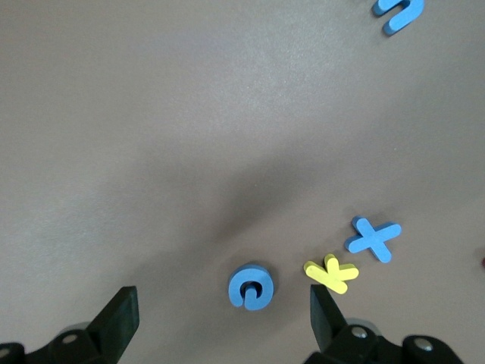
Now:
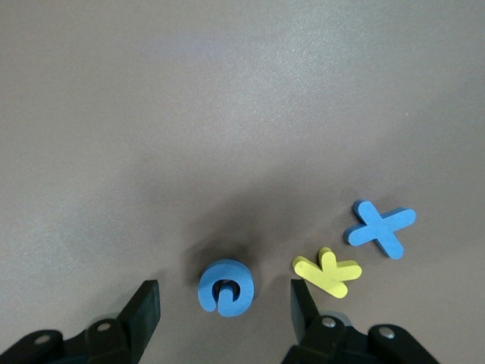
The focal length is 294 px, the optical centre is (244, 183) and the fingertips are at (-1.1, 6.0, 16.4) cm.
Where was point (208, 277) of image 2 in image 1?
[236, 279]
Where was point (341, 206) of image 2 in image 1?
[342, 221]
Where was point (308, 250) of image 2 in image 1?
[316, 256]
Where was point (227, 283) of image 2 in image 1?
[251, 284]
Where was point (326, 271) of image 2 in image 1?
[331, 272]
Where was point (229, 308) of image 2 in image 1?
[253, 303]
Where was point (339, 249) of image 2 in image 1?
[340, 255]
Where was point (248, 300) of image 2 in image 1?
[269, 296]
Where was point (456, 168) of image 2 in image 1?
[433, 191]
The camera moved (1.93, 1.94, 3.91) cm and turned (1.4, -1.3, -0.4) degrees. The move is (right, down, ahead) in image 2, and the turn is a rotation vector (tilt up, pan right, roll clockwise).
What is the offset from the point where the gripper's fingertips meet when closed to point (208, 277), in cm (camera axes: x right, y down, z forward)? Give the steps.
Match in image 1: (236, 279)
Lens distortion: small
Corrected for the turn = (236, 279) rotated by (-1.4, 1.3, 0.4) degrees = (242, 287)
Disparity in x = 242 − 208 = 34 px
Pixels from centre = 242 − 244 = -2 px
Depth = (focal length × move right − pixels from centre × move ahead) / disparity = (294 × 1.93 − (-2) × 3.91) / 34 = (567.42 − (-7.82)) / 34 = 575.24 / 34 = 16.9 cm
Right of the camera = (x − centre x) × depth / focal length = (208 − 244) × 16.9 / 294 = -2.1 cm
Down from the camera = (y − centre y) × depth / focal length = (277 − 183) × 16.9 / 294 = 5.4 cm
From the fingertips = (right, down, depth) − fingertips = (-2.1, 5.4, 16.9) − (-1.1, 6.0, 16.4) = (-1.0, -0.6, 0.5) cm
Would closing now pinch that exact spot? maybe
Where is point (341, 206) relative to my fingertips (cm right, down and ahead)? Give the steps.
Match in image 1: (342, 221)
Lens distortion: small
Corrected for the turn = (342, 221) rotated by (-1.4, 1.3, 0.4) degrees = (350, 229)
Disparity in y = 229 − 206 = 23 px
Pixels from centre = 229 − 183 = 46 px
Depth = (focal length × move down − pixels from centre × move ahead) / disparity = (294 × 1.94 − 46 × 3.91) / 23 = (570.36 − 179.86) / 23 = 390.5 / 23 = 17.0 cm
Right of the camera = (x − centre x) × depth / focal length = (341 − 244) × 17.0 / 294 = 5.6 cm
Down from the camera = (y − centre y) × depth / focal length = (206 − 183) × 17.0 / 294 = 1.3 cm
From the fingertips = (right, down, depth) − fingertips = (5.6, 1.3, 17.0) − (-1.1, 6.0, 16.4) = (6.7, -4.7, 0.6) cm
Would closing now pinch that exact spot? no
